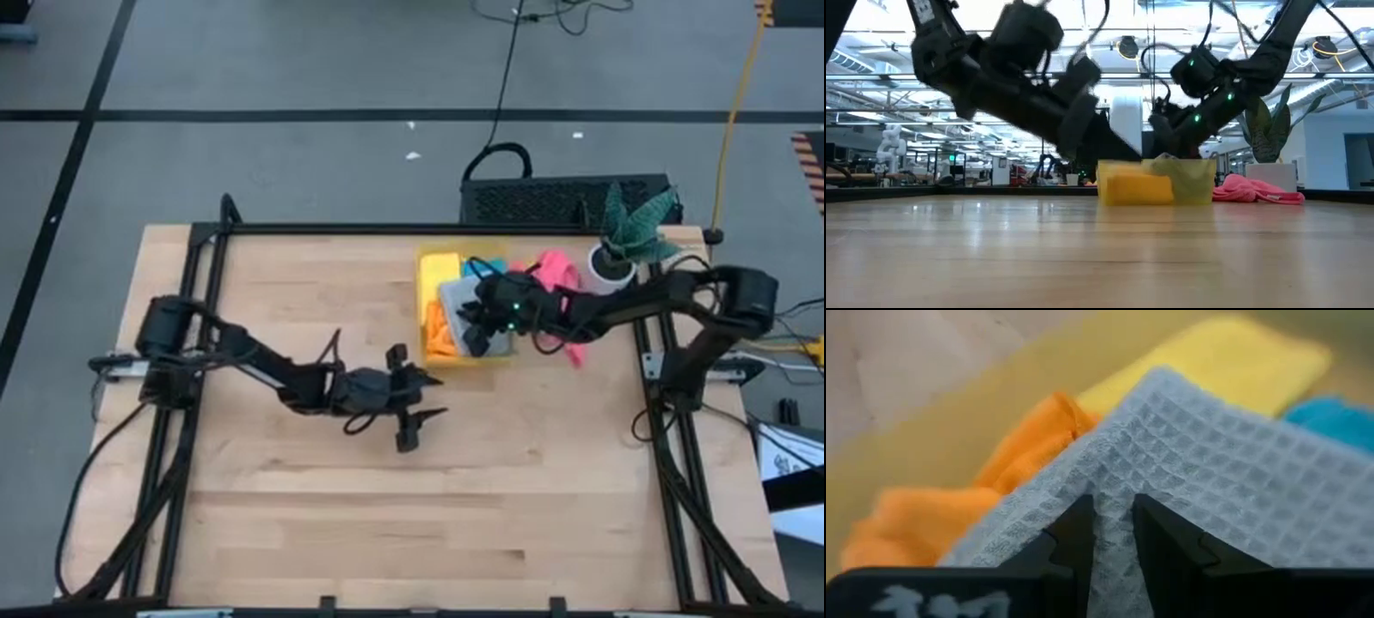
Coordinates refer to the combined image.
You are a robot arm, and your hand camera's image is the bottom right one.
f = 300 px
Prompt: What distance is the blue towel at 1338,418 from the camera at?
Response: 5.5 inches.

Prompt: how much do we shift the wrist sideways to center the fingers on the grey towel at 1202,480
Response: 1.4 inches to the right.

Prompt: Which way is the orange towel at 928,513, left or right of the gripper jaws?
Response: Left.

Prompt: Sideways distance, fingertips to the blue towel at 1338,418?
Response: 4.3 inches to the right.

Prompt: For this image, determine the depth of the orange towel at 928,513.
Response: 4.9 inches.

